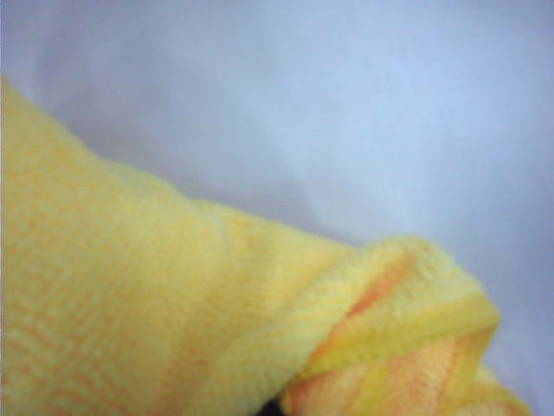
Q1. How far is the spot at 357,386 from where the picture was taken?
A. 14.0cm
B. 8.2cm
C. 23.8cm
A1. B. 8.2cm

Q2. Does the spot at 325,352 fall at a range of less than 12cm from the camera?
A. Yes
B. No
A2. A. Yes

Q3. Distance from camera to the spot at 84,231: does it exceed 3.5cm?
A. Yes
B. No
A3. A. Yes

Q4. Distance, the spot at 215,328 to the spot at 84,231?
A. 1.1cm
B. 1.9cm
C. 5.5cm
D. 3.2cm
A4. D. 3.2cm

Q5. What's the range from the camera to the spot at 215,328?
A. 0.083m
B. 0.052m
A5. A. 0.083m

